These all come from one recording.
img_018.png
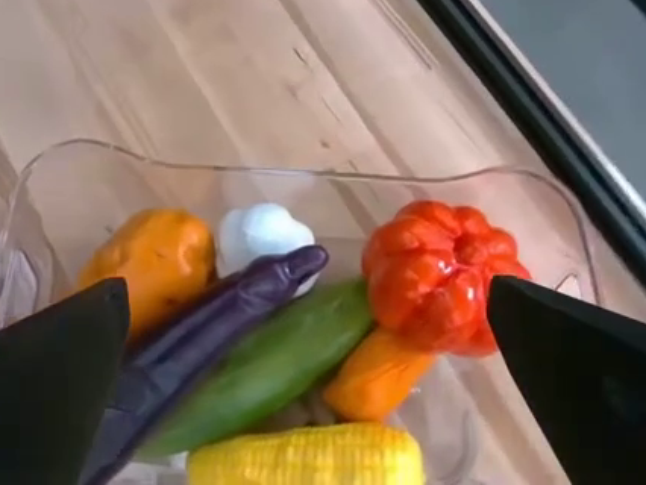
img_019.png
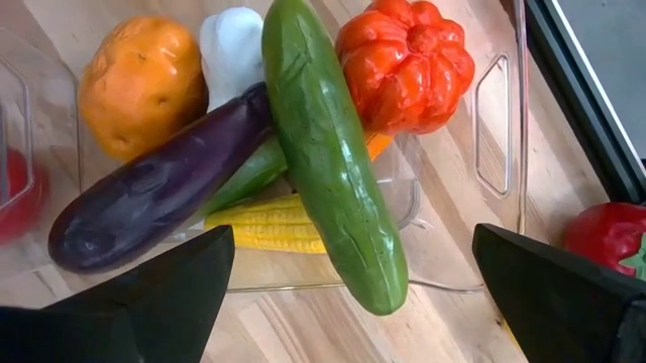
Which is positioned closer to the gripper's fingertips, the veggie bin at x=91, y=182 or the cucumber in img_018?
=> the cucumber
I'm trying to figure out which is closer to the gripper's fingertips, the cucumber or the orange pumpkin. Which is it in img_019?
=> the cucumber
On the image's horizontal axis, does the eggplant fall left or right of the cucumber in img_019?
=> left
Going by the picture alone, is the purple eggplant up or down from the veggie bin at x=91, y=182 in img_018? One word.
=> down
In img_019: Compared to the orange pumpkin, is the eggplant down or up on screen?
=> down
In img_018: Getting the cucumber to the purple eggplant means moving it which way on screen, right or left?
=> left
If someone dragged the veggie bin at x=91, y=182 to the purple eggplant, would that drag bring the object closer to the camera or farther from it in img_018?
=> closer
